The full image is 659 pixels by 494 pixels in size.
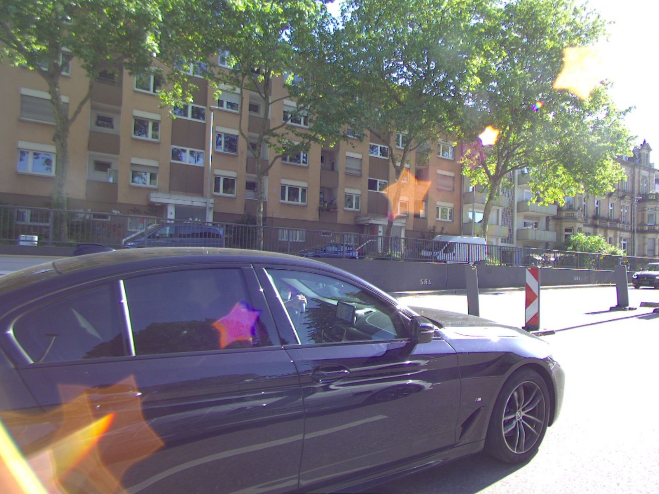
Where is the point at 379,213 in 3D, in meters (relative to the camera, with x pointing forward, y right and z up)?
(33.39, 4.16, 2.66)

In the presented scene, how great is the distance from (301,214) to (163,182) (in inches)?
372

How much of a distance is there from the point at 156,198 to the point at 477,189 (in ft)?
76.5

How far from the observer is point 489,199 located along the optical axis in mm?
31332

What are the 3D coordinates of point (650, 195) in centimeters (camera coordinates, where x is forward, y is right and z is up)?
(5270, 4266, 654)

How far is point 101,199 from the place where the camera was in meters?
23.8

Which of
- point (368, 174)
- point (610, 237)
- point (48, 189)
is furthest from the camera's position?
point (610, 237)

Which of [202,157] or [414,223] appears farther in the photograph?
[414,223]

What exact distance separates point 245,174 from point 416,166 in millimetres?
15851

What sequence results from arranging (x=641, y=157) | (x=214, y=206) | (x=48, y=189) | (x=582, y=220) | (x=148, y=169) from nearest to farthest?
(x=48, y=189), (x=148, y=169), (x=214, y=206), (x=582, y=220), (x=641, y=157)

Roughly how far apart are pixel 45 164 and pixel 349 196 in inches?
816

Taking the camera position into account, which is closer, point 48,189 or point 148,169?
point 48,189

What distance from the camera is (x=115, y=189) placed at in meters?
24.1

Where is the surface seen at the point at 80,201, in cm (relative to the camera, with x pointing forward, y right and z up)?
(2336, -1403, 244)

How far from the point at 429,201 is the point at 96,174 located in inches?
1000

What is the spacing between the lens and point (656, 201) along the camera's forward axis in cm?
5311

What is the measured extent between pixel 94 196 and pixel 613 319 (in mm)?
25054

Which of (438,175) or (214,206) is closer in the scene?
(214,206)

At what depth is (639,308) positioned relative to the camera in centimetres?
1052

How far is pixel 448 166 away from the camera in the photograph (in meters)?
37.0

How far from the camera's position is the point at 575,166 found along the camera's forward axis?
26544mm

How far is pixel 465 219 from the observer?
3750 cm

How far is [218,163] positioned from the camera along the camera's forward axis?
27020mm
